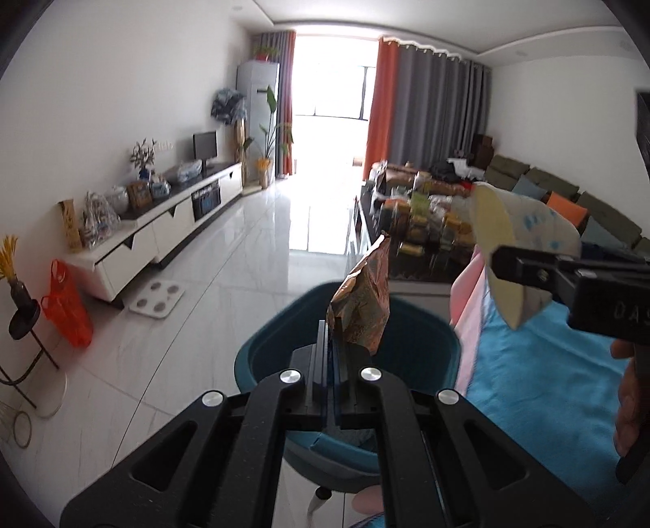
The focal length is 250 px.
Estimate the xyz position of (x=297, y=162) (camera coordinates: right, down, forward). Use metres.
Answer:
(-0.468, -1.571, 3.684)

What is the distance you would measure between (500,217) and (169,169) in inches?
92.34

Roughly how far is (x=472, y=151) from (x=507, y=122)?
0.762 m

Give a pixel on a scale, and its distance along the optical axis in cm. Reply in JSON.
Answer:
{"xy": [156, 298], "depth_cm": 117.0}

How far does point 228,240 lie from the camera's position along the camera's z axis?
183.5 centimetres

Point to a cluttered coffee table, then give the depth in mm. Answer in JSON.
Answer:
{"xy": [422, 231], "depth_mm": 1031}

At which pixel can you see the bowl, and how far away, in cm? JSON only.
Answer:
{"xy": [536, 220], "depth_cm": 12.6}

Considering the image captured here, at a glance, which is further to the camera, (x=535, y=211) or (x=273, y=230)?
(x=273, y=230)

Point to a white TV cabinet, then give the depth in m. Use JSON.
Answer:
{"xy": [162, 240], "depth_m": 1.385}

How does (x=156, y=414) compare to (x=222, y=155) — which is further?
(x=222, y=155)

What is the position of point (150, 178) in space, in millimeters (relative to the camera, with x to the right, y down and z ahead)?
(-1286, -611, 1407)

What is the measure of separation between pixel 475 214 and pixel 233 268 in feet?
5.021

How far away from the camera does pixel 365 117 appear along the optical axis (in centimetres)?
323.9

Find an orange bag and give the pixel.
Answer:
[67,308]

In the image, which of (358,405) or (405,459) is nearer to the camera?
(405,459)

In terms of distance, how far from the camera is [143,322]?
100.5 centimetres

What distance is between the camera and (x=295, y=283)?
145.7 centimetres

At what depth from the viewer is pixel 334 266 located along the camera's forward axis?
1.655m

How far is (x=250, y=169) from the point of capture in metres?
2.968

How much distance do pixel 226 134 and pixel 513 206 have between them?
10.681 feet

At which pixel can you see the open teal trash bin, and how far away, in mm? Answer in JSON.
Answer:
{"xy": [422, 345], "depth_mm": 293}

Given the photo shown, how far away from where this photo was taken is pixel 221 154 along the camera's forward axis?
2.623 metres

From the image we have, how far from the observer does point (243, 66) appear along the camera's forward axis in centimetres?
237.5
